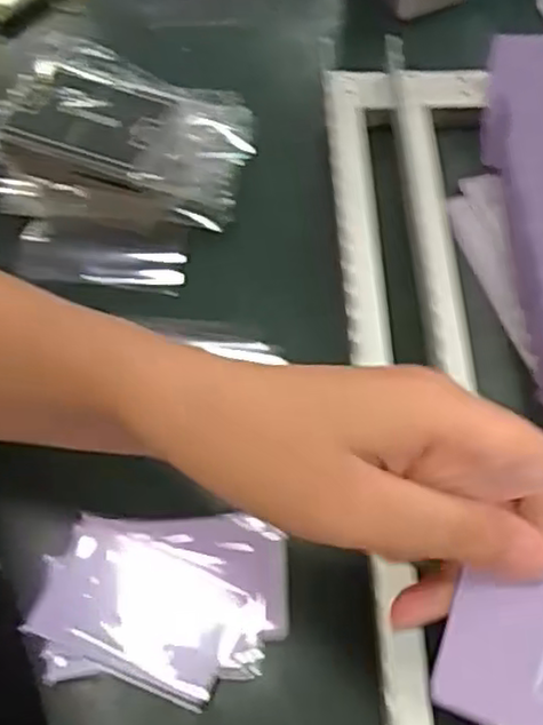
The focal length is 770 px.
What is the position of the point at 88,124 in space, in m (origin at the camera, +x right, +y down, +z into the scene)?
(-0.097, -0.131, 0.447)

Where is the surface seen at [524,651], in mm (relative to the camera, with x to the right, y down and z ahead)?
(76, 87, 221)

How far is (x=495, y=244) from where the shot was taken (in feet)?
1.540

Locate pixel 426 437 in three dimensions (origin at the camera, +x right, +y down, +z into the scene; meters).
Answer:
(0.046, 0.022, 0.219)

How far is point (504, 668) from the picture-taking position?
0.222 m

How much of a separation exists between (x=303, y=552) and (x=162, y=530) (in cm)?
6.9

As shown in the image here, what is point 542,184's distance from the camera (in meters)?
0.451

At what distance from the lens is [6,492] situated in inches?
15.80

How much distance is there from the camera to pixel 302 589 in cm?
38.2

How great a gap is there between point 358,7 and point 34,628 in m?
0.446

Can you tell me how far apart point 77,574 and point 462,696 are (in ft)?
0.672

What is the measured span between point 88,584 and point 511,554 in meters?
0.220

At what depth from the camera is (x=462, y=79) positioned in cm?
49.1

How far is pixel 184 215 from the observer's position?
452 mm

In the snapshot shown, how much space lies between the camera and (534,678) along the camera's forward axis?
21.8 cm

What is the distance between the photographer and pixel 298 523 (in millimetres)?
232
